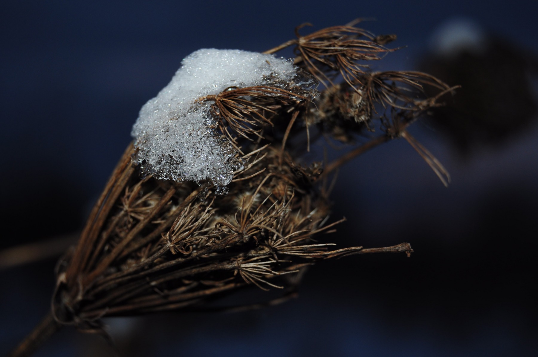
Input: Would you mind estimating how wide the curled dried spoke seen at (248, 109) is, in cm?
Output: Around 0.6 centimeters across.
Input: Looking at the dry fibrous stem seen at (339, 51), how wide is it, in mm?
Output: Looks like 7 millimeters.
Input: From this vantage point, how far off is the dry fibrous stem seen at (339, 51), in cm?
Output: Close to 5.3 centimeters.
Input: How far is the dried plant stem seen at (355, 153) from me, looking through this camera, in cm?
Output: The dried plant stem seen at (355, 153) sits about 6.2 centimeters away.
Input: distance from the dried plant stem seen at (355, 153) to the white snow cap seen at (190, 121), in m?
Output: Estimated: 0.026 meters.
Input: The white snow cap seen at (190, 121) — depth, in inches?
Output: I'd say 1.9 inches.
